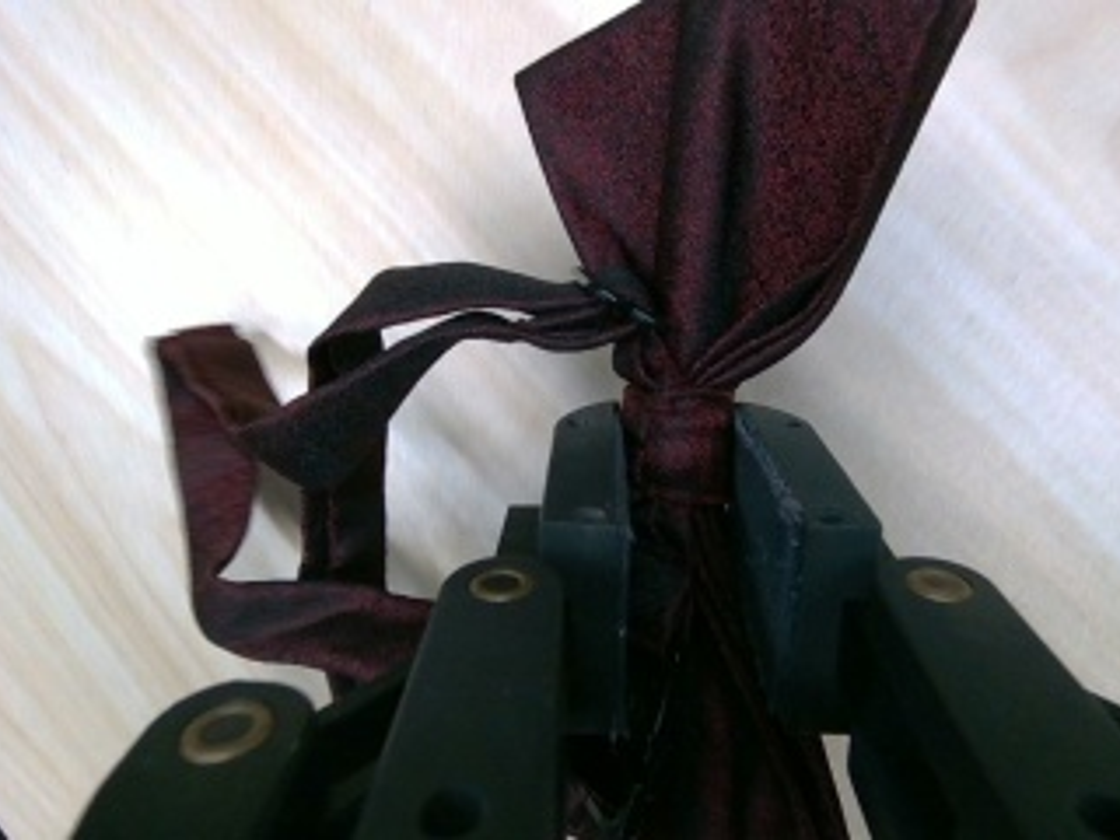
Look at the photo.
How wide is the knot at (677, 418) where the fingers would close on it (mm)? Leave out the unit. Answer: 13
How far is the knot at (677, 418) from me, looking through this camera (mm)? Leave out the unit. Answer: 96
